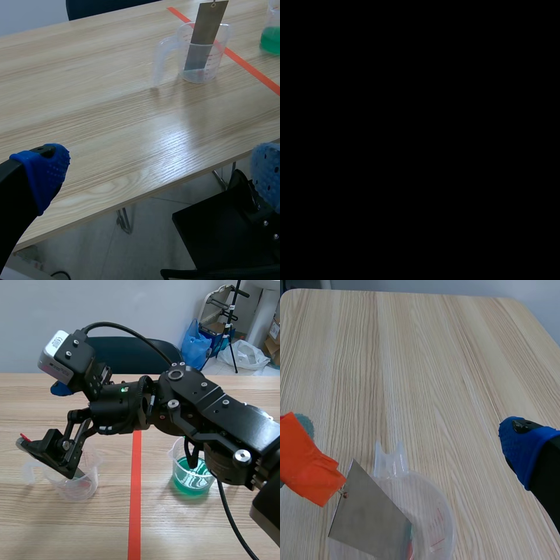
Operator: Give me the direct distance from the spot at pixel [502, 349] to the spot at pixel [424, 435]. Measure in millimetres.
Robot: 273 mm
Operator: Camera distance of the spot at pixel [502, 349] (millimetres)?
Robot: 464 mm
Operator: Now find how far the spot at pixel [519, 314] is from the spot at pixel [287, 374]. Measure in millimetres.
Robot: 535 mm
Operator: Which one is deeper in the image, the spot at pixel [519, 314] or the spot at pixel [320, 521]?
Robot: the spot at pixel [519, 314]
Operator: Between the spot at pixel [319, 400] and the spot at pixel [320, 521], how far is it (millimetres)?
Robot: 171 mm
Operator: Work out how far the spot at pixel [424, 435] is from the camera's viewpoint. Measure in millimetres.
Robot: 322 mm
Operator: What's the range from the camera to the spot at pixel [450, 426] (millimetres)?
Robot: 336 mm
